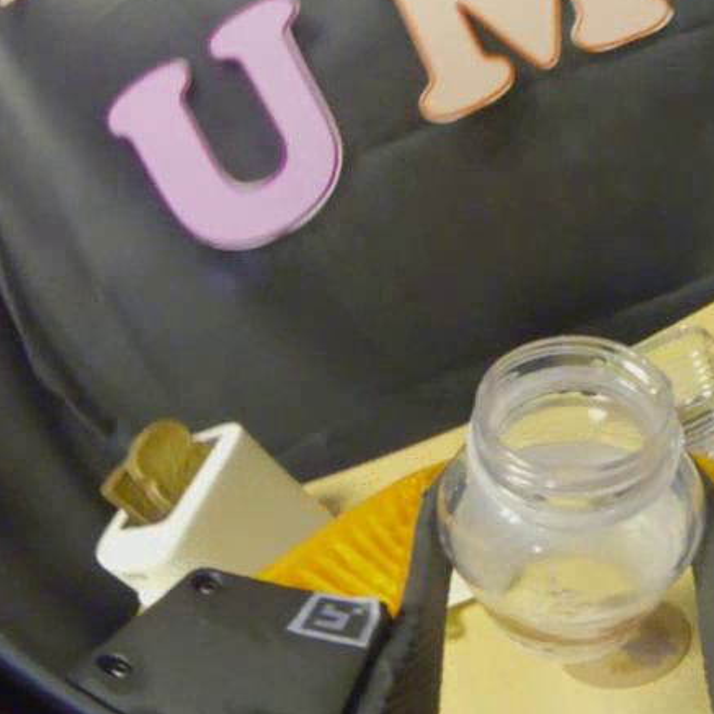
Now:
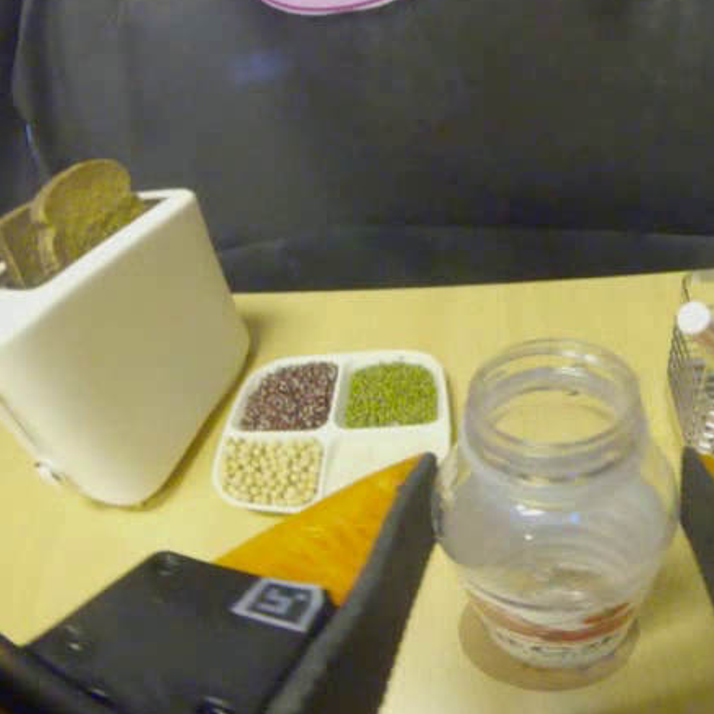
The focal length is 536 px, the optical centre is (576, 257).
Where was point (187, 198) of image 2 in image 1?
[236, 429]
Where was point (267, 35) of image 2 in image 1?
[229, 270]
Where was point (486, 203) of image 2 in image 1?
[473, 341]
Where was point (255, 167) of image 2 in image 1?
[276, 375]
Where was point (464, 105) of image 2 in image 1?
[415, 271]
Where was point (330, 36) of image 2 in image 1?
[282, 257]
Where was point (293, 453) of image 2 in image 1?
hidden
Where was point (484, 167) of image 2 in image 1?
[456, 313]
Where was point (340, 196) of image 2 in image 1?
[355, 376]
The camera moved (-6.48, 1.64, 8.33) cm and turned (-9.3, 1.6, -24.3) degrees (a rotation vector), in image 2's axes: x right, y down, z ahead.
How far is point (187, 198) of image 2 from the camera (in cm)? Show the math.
In image 1: (236, 429)
Lens distortion: too large to triangulate
Depth by eye ≈ 30.6 cm
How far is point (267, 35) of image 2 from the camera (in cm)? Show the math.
In image 1: (229, 270)
Lens distortion: too large to triangulate
Depth by eye ≈ 44.6 cm
